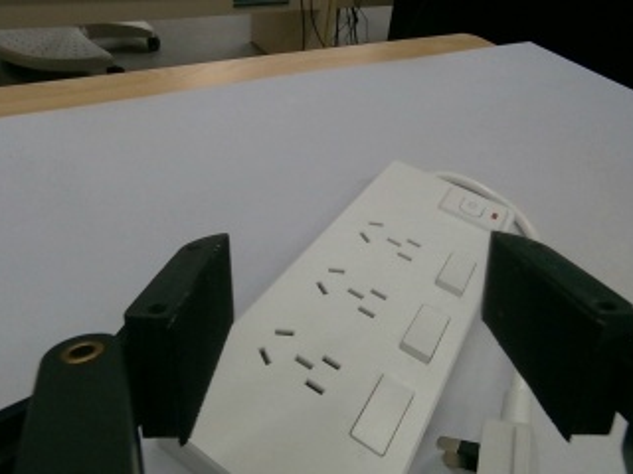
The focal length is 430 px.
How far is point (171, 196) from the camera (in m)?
0.27
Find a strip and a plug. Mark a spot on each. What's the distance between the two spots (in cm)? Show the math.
Strip: at (390, 259), depth ≈ 21.8 cm
Plug: at (497, 445), depth ≈ 14.8 cm
Gap in the image plane ≈ 6.6 cm
Depth gap = 21.8 - 14.8 = 7.0 cm
Total distance = √(gap in the image plane² + depth gap²) = √(6.6² + 7.0²) = 9.6 cm
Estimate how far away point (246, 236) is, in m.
0.25
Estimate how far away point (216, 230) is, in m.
0.25
